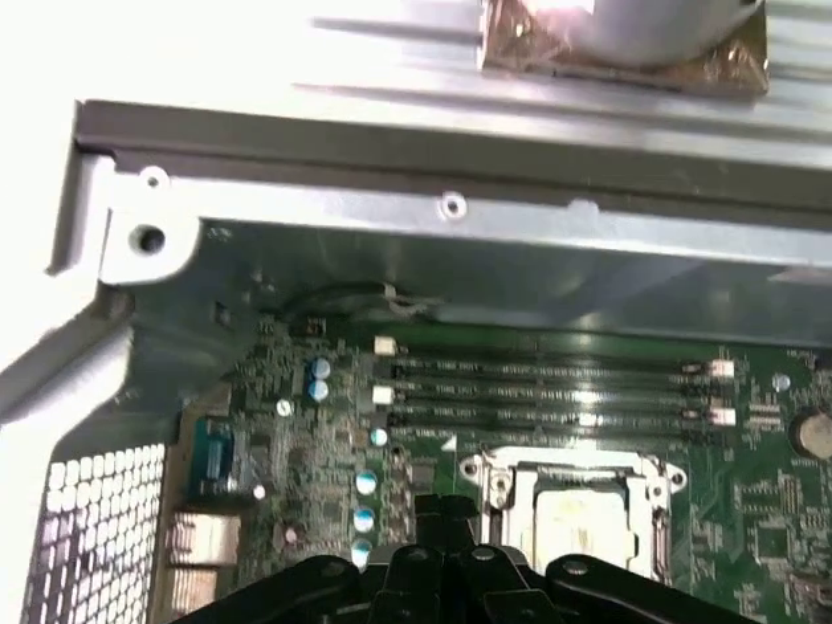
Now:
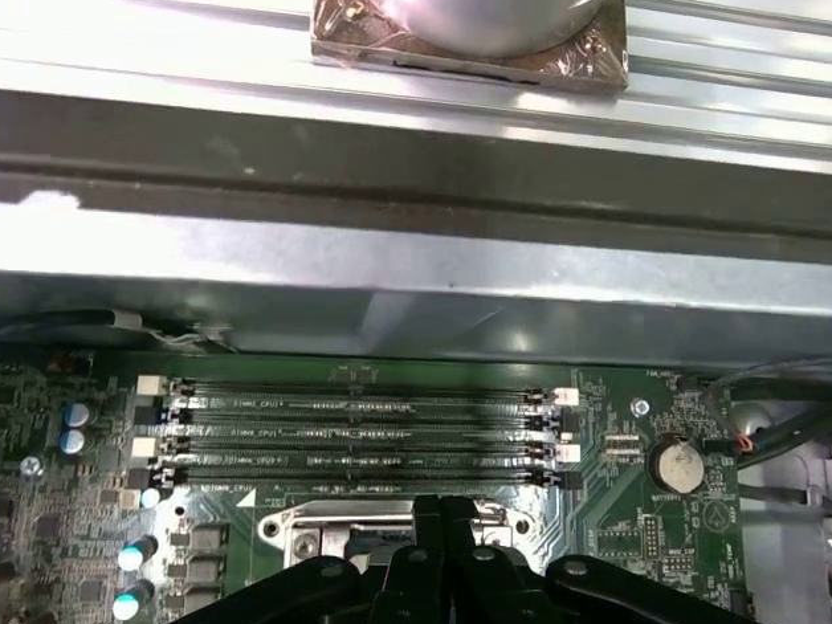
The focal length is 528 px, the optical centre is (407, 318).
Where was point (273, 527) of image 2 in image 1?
[472, 467]
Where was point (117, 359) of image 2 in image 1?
[348, 326]
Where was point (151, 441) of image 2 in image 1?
[387, 390]
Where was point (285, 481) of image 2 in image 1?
[480, 430]
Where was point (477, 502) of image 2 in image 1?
[640, 455]
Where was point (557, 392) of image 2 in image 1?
[714, 364]
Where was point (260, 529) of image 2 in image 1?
[461, 468]
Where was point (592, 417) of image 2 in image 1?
[738, 389]
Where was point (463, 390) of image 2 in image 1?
[628, 360]
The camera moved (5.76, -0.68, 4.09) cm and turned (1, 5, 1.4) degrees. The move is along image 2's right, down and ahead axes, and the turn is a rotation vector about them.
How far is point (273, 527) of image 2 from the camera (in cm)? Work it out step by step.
In image 1: (472, 467)
Lens distortion: small
Without the rotation = (472, 467) rotated by (-1, -5, -1.4) degrees = (430, 475)
Parallax in x = 430 − 273 = 157 px
Pixels from centre = 430 − 407 = 23 px
Depth = (focal length × move right − pixels from centre × move ahead) / parallax = (528 × 5.76 − 23 × 4.09) / 157 = (3041.28 − 94.07) / 157 = 2947.21 / 157 = 18.8 cm
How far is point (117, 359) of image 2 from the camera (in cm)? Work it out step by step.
In image 1: (348, 326)
Lens distortion: small
Without the rotation = (348, 326) rotated by (-1, -5, -1.4) degrees = (301, 337)
Parallax in x = 301 − 117 = 184 px
Pixels from centre = 301 − 407 = -106 px
Depth = (focal length × move right − pixels from centre × move ahead) / parallax = (528 × 5.76 − (-106) × 4.09) / 184 = (3041.28 − (-433.54)) / 184 = 3474.82 / 184 = 18.9 cm
